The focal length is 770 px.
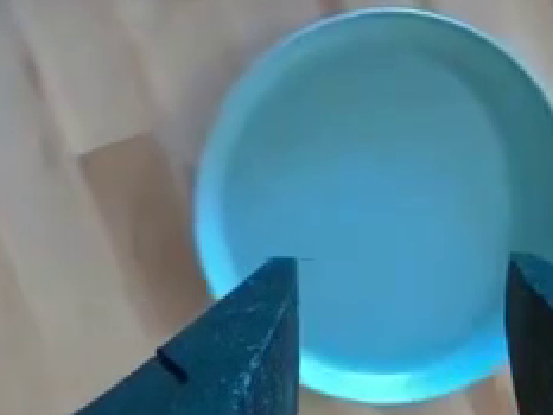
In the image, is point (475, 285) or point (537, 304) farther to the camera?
point (475, 285)

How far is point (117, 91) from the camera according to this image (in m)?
0.367

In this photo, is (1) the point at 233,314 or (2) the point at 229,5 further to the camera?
(2) the point at 229,5

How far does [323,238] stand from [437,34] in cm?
11.5

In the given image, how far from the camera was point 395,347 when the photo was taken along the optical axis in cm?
38.9

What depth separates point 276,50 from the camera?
35.5 cm

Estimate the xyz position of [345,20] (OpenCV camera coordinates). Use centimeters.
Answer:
(3.3, -8.8, 35.8)

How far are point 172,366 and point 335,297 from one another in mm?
314

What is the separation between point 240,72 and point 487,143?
130 mm

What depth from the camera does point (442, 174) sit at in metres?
0.385

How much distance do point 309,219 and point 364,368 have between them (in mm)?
79

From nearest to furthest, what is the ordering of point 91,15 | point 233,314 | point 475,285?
1. point 233,314
2. point 91,15
3. point 475,285

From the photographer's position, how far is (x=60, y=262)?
0.369m

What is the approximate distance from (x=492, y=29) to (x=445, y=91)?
4.1cm

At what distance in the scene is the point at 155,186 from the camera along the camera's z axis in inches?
14.63

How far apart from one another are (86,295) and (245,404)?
0.317 meters

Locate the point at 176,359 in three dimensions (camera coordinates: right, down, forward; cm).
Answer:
(-0.9, 1.4, 7.5)

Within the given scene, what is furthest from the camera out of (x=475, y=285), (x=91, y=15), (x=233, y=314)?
(x=475, y=285)

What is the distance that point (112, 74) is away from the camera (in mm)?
366

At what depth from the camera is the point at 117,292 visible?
37.3cm

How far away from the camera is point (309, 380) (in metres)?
0.369

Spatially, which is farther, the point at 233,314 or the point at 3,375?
the point at 3,375

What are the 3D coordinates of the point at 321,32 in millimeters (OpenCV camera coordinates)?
(22, -84, 362)
